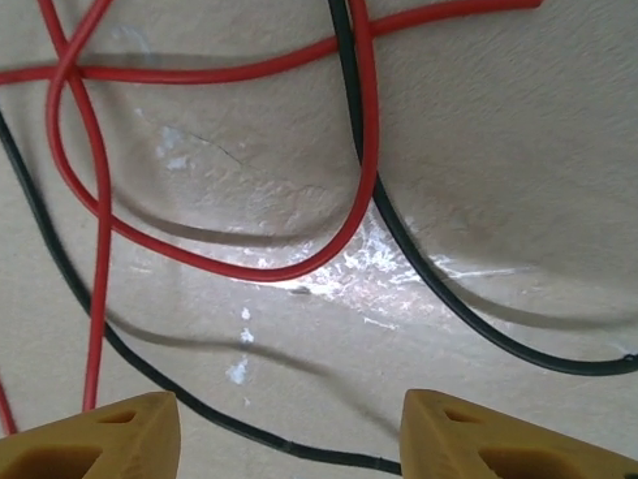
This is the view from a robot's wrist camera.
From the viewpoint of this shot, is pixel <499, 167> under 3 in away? no
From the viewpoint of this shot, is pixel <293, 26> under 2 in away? no
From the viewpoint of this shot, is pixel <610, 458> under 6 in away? yes
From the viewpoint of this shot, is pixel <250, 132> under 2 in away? no
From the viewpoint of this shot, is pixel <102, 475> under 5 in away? yes
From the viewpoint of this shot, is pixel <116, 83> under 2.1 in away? no
